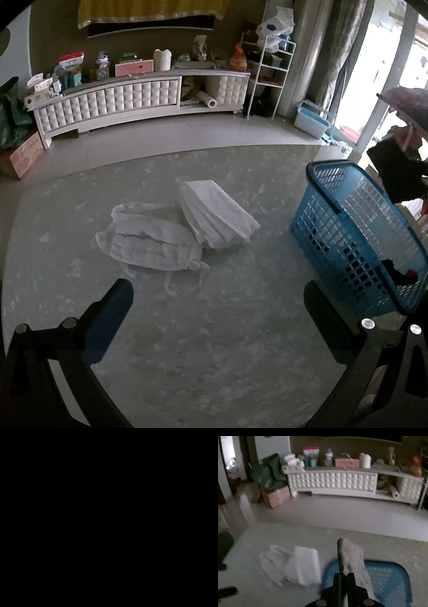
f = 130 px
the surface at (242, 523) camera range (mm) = 1509
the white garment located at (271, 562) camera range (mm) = 415
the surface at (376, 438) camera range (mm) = 1304
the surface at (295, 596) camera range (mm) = 322
